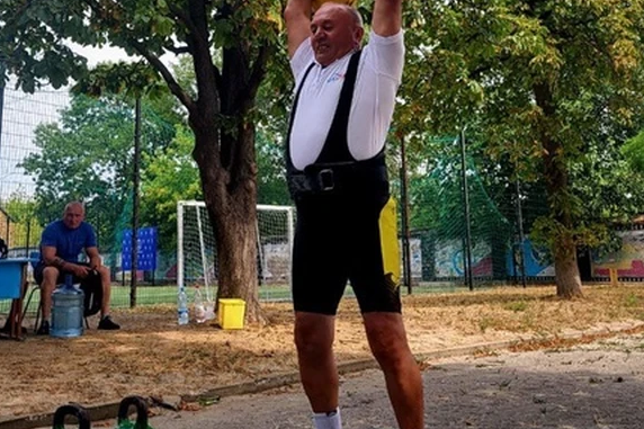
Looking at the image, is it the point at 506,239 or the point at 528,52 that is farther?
the point at 506,239

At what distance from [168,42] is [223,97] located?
112 centimetres

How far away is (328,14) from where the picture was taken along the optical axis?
2.99 meters

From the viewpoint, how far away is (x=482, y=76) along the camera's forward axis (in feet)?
47.3

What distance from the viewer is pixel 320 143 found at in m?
2.83

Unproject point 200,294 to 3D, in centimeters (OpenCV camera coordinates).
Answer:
(-228, 149, 1341)

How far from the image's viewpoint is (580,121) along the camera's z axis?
1478cm

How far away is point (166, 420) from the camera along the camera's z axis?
4823mm

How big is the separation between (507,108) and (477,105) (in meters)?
4.64

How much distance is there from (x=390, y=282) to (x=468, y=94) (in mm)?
7665

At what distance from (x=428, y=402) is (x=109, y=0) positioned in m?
5.14

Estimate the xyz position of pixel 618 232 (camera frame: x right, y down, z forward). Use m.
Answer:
(10.29, 0.59, 25.24)

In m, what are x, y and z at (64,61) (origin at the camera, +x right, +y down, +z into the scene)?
(-2.85, -1.69, 7.67)

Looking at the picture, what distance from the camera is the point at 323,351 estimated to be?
2.99 meters

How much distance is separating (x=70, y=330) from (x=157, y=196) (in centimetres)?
3032

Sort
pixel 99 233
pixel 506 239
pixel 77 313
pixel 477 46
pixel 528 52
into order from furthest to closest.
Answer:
pixel 506 239 > pixel 99 233 > pixel 528 52 > pixel 477 46 > pixel 77 313

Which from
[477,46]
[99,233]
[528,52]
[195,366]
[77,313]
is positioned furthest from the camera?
[99,233]

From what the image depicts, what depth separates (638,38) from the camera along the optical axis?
13.3 metres

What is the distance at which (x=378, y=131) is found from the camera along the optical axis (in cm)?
284

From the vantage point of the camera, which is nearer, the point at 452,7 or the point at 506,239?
the point at 452,7

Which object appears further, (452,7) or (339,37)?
(452,7)

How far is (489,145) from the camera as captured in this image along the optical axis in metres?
16.3

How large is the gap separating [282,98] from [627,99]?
7.89 m
